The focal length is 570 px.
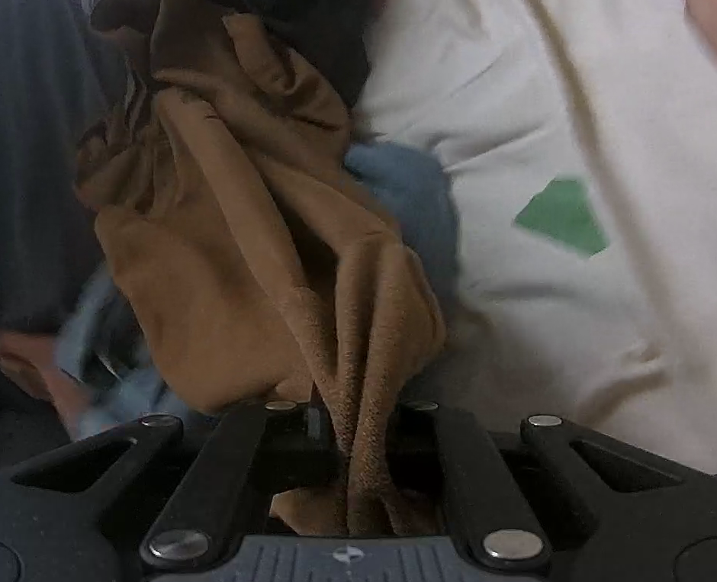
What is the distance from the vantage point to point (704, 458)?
17.9 cm

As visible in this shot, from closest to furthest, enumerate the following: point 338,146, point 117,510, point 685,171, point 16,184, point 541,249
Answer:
1. point 117,510
2. point 685,171
3. point 541,249
4. point 338,146
5. point 16,184

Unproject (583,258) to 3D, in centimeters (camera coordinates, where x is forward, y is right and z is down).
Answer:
(24.3, 10.2, -1.4)

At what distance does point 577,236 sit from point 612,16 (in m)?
0.12

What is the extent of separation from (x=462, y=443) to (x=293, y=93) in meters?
0.34

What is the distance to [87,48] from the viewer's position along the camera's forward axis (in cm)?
46.9

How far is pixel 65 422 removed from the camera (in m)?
0.47

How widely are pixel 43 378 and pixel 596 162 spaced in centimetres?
50.0

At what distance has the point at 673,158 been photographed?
0.22 meters

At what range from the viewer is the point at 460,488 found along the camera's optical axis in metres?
0.07

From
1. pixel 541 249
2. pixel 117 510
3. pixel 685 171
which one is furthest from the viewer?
pixel 541 249

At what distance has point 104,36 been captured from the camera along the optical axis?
448 mm

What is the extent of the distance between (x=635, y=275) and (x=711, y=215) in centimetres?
4.2

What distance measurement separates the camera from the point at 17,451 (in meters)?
0.49

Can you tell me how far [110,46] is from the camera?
470mm

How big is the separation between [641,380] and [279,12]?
0.34 meters

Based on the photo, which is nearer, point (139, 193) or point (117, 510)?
point (117, 510)

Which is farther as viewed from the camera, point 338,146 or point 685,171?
point 338,146

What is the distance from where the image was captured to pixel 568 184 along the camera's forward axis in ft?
0.85

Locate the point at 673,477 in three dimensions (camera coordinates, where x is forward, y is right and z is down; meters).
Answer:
(0.070, 0.045, 0.028)

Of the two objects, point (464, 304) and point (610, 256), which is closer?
point (610, 256)

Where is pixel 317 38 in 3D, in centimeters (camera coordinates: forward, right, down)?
(37.1, -2.9, -17.6)

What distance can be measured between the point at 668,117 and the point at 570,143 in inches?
2.11
